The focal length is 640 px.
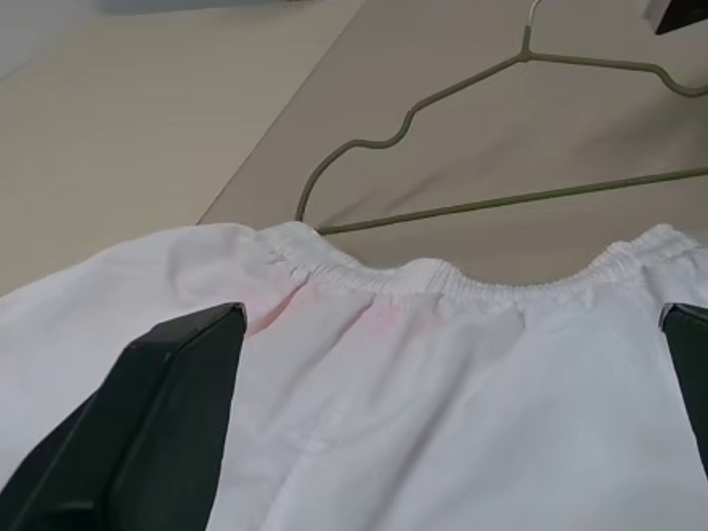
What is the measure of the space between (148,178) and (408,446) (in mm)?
334

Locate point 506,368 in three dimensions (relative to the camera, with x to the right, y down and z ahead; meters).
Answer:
(0.063, 0.043, 0.257)

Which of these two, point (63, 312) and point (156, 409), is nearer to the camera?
point (156, 409)

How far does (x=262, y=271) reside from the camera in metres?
0.325

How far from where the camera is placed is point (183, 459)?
76 millimetres

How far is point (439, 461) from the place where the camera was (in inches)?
9.12

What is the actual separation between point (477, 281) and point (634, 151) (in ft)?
0.499

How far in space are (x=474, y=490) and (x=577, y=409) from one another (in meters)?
0.053

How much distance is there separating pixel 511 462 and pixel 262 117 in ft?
1.268

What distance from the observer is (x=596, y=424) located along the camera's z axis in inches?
9.19

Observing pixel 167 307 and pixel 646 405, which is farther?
pixel 167 307

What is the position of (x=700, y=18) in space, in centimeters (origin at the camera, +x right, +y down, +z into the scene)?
(18.9, -13.6, 33.6)

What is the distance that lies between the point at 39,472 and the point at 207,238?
0.272 m

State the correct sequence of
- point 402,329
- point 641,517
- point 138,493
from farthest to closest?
1. point 402,329
2. point 641,517
3. point 138,493

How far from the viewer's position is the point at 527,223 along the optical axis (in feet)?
1.165

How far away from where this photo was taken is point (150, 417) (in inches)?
2.71

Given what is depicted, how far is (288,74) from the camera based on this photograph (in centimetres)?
60.0

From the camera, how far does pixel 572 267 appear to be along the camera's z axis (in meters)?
0.320

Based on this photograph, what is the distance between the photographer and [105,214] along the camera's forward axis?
1.497 ft

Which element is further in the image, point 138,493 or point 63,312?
point 63,312

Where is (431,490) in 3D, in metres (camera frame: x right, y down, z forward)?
(0.028, 0.082, 0.224)

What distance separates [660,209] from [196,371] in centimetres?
32.5

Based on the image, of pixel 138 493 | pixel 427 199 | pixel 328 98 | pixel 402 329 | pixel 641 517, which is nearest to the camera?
pixel 138 493
